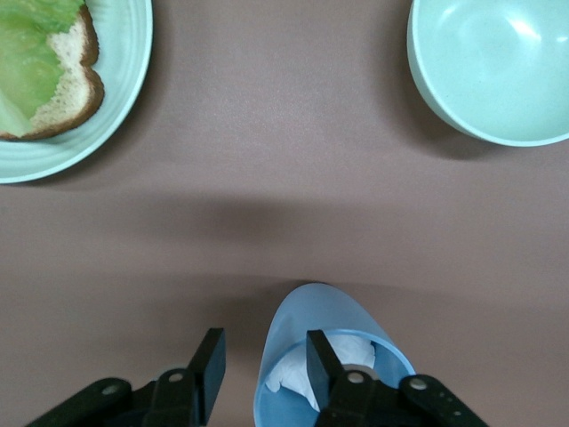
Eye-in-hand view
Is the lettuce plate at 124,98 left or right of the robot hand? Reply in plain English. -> Going by the photo, left.
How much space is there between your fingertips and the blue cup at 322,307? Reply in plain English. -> 0.046 m away.
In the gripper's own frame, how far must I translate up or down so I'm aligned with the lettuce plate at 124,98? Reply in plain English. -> Move the gripper 0.130 m up.
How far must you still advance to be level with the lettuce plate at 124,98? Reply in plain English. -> The lettuce plate at 124,98 is 0.056 m ahead.
